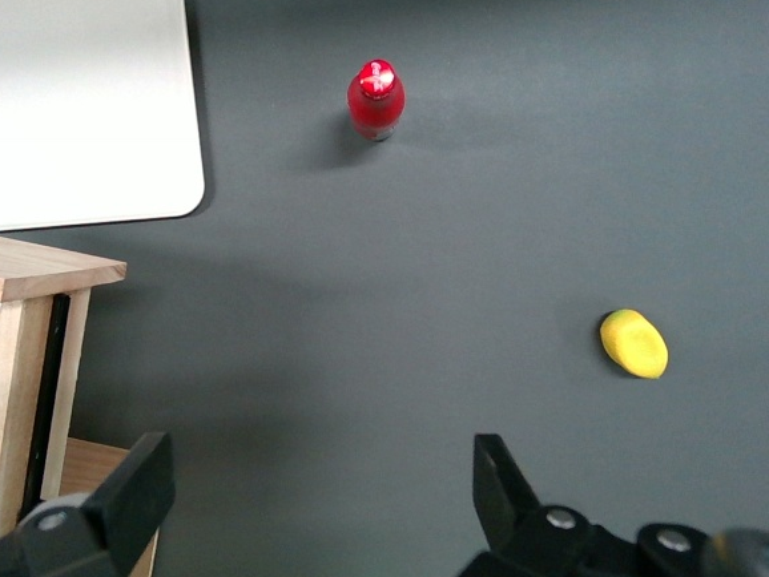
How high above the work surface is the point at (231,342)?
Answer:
Around 0.000 m
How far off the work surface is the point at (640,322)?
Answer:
Around 0.026 m
